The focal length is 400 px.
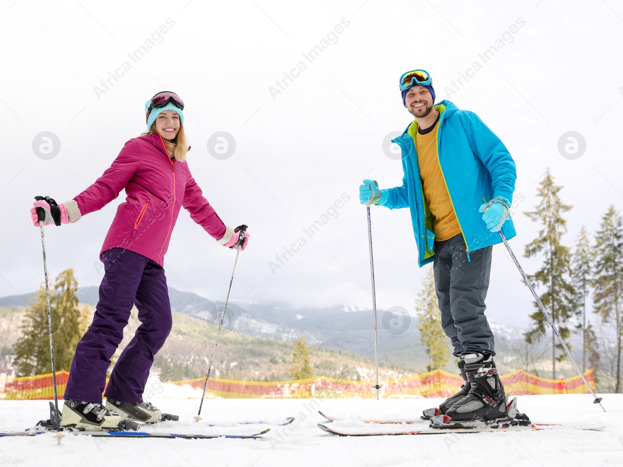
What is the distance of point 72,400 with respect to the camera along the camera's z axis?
2271 mm

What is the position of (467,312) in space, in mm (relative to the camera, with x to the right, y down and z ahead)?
(946, 477, 2456)

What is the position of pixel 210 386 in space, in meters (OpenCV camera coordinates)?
(-6.10, 9.28, 24.50)

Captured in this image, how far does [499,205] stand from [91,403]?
264cm

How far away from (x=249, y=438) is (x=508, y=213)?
2002mm

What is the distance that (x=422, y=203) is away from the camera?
2.89 meters

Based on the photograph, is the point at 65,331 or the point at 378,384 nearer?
the point at 378,384

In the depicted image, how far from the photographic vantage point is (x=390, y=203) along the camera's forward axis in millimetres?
3278

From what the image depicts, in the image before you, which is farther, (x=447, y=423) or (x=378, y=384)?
(x=378, y=384)

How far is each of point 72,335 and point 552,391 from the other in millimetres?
25422

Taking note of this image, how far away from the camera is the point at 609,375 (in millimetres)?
20966

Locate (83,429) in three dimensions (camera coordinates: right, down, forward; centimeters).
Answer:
(-126, 108, 223)

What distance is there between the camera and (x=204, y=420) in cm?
285

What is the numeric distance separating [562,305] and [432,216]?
20.1 m

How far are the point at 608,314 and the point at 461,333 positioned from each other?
24.5 metres

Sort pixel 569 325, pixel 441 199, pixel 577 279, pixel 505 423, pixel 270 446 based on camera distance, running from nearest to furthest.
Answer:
pixel 270 446 < pixel 505 423 < pixel 441 199 < pixel 569 325 < pixel 577 279

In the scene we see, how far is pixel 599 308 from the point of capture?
859 inches

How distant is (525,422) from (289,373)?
34.4 metres

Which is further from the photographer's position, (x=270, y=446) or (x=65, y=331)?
(x=65, y=331)

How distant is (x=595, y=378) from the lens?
2102 cm

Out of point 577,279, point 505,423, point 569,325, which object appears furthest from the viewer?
point 577,279

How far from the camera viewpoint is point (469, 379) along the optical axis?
247 centimetres

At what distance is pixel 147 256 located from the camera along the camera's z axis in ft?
8.77
